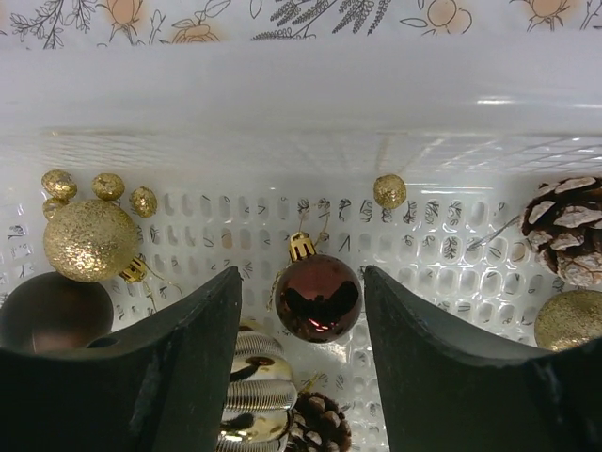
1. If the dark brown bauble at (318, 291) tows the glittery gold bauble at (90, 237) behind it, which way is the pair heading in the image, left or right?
right
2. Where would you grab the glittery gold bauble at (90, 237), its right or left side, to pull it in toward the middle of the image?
right
